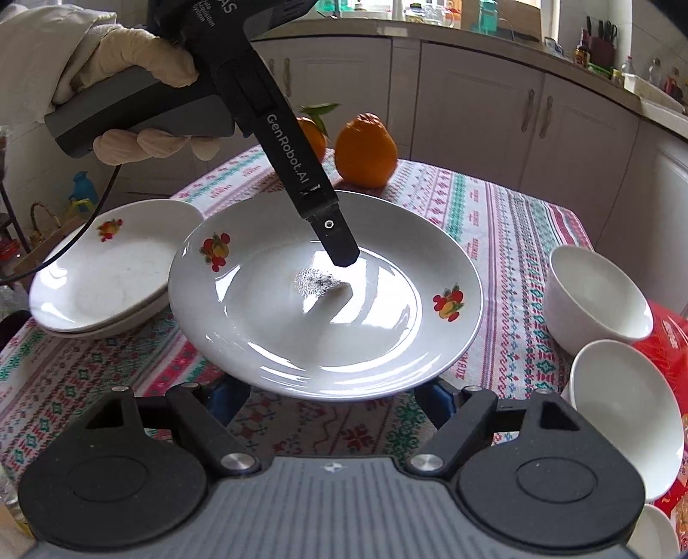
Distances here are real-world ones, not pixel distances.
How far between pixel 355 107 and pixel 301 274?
93.3 cm

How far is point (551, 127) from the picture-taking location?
70.8cm

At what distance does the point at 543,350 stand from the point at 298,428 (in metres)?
0.188

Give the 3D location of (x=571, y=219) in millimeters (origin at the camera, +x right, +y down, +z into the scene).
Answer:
(362, -116, 379)

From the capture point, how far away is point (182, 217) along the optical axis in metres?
0.272

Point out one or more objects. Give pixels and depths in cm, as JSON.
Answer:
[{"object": "small dark speckled stain", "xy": [317, 281], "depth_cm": 18.5}, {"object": "cream glove", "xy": [141, 64], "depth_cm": 11.4}]

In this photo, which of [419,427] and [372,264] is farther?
[372,264]

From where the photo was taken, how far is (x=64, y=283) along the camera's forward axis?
8.76 inches

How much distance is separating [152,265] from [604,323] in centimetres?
42.2

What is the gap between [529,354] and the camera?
8.05 inches

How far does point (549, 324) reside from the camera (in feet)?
0.686

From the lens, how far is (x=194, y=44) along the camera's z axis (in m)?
0.110

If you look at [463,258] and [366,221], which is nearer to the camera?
[463,258]

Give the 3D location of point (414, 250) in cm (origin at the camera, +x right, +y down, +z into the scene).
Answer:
(5.1, -2.8, 19.6)

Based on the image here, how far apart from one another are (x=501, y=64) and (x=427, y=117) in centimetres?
30.5

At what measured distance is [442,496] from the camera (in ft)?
0.156

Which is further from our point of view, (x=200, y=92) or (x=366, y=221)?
(x=366, y=221)

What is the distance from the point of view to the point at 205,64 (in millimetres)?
120
